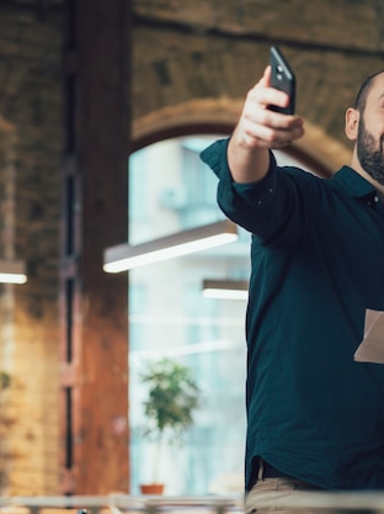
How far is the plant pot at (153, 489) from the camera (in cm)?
791.4
